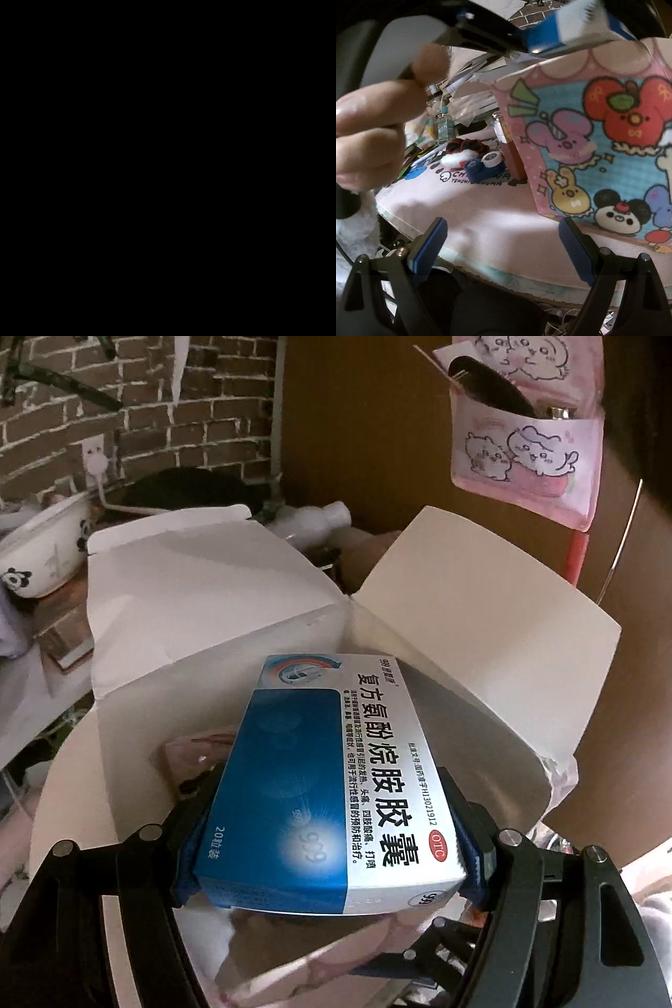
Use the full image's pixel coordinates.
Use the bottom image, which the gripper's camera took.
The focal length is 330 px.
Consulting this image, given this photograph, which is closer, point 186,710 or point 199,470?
point 186,710

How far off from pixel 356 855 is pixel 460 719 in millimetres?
101

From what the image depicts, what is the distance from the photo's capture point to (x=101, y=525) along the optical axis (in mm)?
292

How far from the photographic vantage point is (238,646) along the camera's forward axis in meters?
0.16

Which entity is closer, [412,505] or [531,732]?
[531,732]

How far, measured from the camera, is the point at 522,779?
0.12 meters

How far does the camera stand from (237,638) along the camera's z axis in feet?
0.51

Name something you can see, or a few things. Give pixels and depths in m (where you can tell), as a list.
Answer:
- blue-and-silver medicine box [332, 776]: 0.098 m
- brown brick wall [63, 426]
- open white-lined cartoon-printed paper container [458, 621]: 0.154 m

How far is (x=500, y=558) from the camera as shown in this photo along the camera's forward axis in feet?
0.47

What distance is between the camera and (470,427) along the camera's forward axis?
0.866ft

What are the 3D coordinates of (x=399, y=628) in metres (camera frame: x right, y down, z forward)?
(0.035, -0.024, 0.174)

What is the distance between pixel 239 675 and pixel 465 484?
14.56 inches

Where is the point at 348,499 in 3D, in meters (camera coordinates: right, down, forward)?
(0.023, -0.286, 0.487)

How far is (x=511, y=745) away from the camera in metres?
0.13

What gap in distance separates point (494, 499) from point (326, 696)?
0.36 metres

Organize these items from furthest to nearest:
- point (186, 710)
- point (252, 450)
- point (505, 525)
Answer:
point (252, 450) > point (505, 525) > point (186, 710)

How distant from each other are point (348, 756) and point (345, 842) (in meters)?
0.03

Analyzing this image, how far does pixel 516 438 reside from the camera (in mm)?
227
